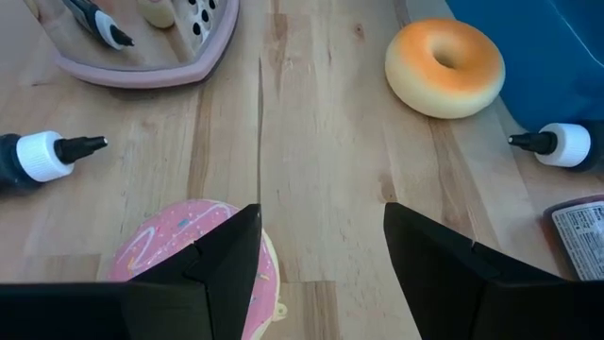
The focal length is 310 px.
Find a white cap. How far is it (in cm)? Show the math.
Position in the image: (42, 165)
Endpoints: (34, 134), (52, 179)
Span in pixels = sqrt((52 - 34)^2 + (179 - 134)^2) = 48 px
Actual span ≈ 2.7 cm
Distance = focal length * actual span / span in pixels = 310 * 2.7 / 48 = 17.4 cm
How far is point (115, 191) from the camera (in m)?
0.190
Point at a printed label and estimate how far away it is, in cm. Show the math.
Position in the image: (579, 218)
Endpoints: (578, 205), (578, 274)
Span in pixels = 274 - 205 = 69 px
Actual span ≈ 3.7 cm
Distance = focal length * actual span / span in pixels = 310 * 3.7 / 69 = 16.6 cm
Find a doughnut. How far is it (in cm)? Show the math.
Position in the image: (445, 67)
Endpoints: (385, 68), (504, 68)
Span in pixels = 504 - 385 = 119 px
Actual span ≈ 8.0 cm
Distance = focal length * actual span / span in pixels = 310 * 8.0 / 119 = 20.8 cm
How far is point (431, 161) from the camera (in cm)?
20.8
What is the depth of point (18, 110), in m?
0.213
